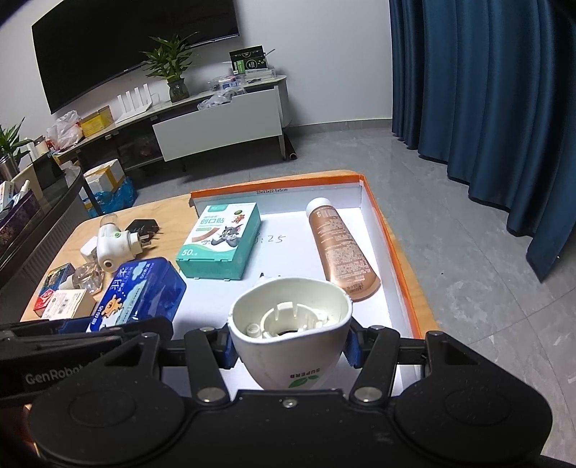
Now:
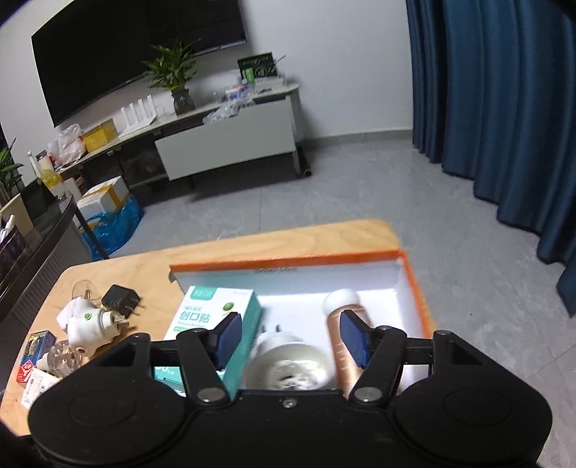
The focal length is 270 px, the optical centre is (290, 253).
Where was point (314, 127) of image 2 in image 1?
[299, 116]
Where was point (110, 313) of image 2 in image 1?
[136, 233]
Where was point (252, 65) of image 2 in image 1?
[243, 57]
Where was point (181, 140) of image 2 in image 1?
[177, 124]
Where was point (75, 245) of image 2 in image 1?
[81, 213]
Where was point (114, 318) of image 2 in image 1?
[140, 237]
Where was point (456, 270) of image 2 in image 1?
[428, 237]
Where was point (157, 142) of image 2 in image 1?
[154, 126]
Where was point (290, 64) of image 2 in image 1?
[278, 57]
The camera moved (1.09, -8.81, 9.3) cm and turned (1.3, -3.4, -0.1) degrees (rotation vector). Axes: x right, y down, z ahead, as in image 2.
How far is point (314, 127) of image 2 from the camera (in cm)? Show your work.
Match in image 1: (299, 116)
Lens distortion: too large to triangulate
Depth ~ 151.1 cm
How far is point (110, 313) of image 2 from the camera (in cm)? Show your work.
Match in image 1: (136, 233)
Lens distortion: too large to triangulate
Depth ~ 24.9 cm
